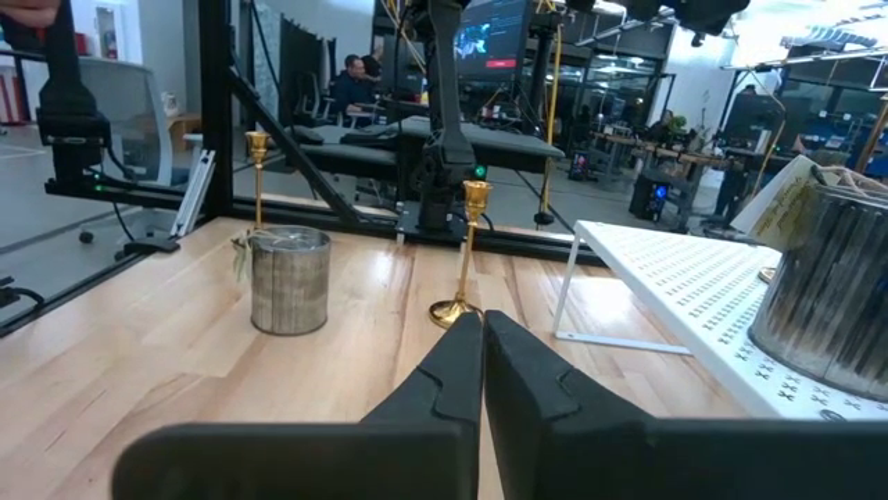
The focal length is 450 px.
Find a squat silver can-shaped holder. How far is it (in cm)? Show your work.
Location: (292, 247)
Endpoints: (290, 227), (290, 335)
Apparent span = 335 − 227 = 108 px
Real span ≈ 10.7 cm
Depth = focal length × real span ÷ apparent span = 450 × 10.7 ÷ 108 = 44.6 cm
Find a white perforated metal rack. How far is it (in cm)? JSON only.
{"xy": [691, 275], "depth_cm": 36.0}
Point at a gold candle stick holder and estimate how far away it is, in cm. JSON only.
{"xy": [446, 310], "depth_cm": 53.1}
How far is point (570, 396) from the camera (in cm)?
6.5
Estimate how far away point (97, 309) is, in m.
0.444
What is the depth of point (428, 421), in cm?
5.8
